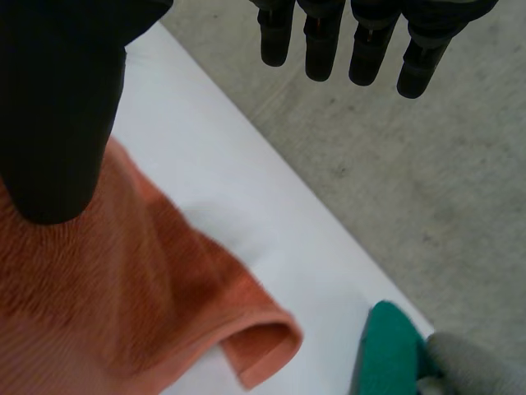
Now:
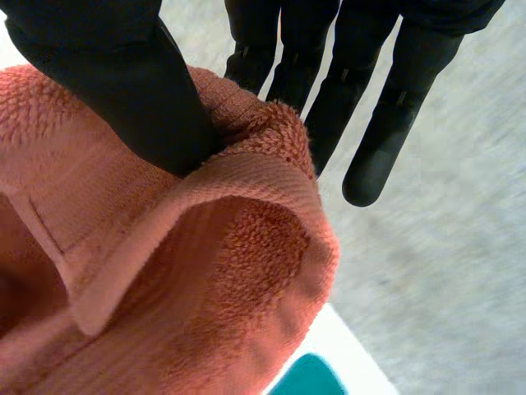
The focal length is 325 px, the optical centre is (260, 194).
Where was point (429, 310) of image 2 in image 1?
[468, 260]
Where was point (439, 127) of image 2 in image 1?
[483, 96]
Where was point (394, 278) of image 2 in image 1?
[436, 234]
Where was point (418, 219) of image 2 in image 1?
[460, 181]
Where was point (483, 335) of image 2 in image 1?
[516, 278]
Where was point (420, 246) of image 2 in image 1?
[461, 205]
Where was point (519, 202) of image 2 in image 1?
out of view
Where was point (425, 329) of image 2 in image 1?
[463, 277]
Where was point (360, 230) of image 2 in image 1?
[405, 194]
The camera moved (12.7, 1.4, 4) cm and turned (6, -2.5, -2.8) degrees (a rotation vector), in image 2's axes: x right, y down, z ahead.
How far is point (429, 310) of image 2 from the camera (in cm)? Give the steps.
In image 1: (468, 260)
Lens distortion: small
Corrected for the turn = (468, 260) rotated by (-6, 2.5, 2.8) degrees = (491, 310)
Parallax in x = 491 - 429 = 62 px
Pixels from centre = 491 - 260 = 231 px
Depth = (focal length * move right - pixels from centre * move ahead) / parallax = (325 * 12.7 - 231 * 4) / 62 = (4127.5 - 924) / 62 = 3203.5 / 62 = 51.7 cm
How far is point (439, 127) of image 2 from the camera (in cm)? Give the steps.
In image 1: (483, 96)
Lens distortion: small
Corrected for the turn = (483, 96) rotated by (-6, 2.5, 2.8) degrees = (503, 141)
Parallax in x = 503 - 439 = 64 px
Pixels from centre = 503 - 260 = 243 px
Depth = (focal length * move right - pixels from centre * move ahead) / parallax = (325 * 12.7 - 243 * 4) / 64 = (4127.5 - 972) / 64 = 3155.5 / 64 = 49.3 cm
